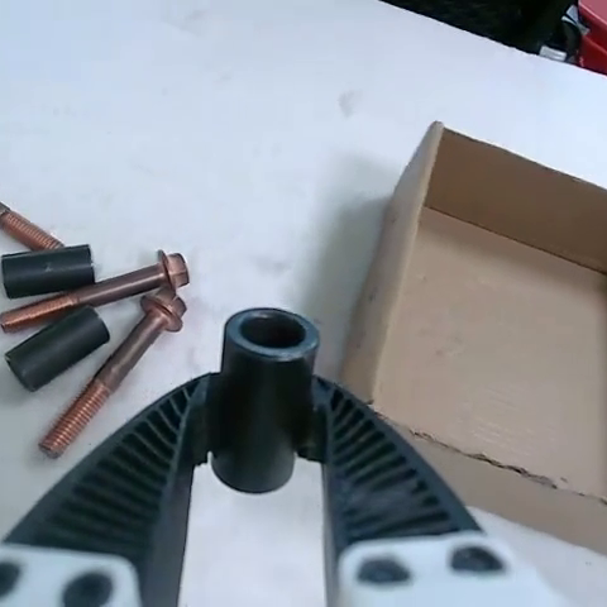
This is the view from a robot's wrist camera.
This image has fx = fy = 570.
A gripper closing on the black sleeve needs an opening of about 2.3 cm.
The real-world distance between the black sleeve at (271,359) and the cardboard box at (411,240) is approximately 12.1 cm.
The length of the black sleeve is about 4.2 cm.
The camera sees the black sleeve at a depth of 11.1 cm.
